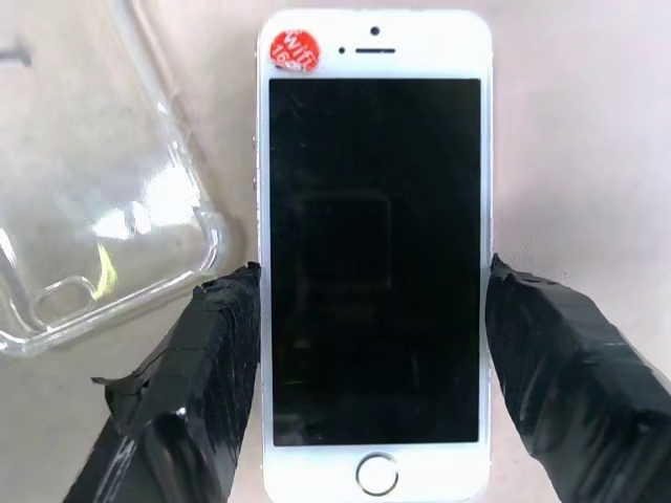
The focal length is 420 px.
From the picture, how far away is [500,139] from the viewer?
0.106 metres

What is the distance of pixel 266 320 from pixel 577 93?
0.318ft

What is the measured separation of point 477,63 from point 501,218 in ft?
0.126

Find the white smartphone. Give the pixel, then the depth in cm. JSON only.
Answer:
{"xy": [372, 262], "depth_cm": 9.4}

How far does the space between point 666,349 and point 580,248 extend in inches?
1.37

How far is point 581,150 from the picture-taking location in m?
0.106

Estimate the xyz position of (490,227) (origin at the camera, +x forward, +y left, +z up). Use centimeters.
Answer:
(9.4, -3.7, 0.5)

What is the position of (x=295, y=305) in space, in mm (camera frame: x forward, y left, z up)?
(96, 8, -12)

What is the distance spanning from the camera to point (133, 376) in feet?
0.202

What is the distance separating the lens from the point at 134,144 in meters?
0.105

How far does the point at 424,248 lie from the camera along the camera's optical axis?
0.094 metres

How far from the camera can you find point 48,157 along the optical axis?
106mm

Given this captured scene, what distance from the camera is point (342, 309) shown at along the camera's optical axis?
95mm

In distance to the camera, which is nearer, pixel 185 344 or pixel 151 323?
pixel 185 344

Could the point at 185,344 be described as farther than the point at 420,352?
No

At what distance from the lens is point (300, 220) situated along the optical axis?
0.095 m
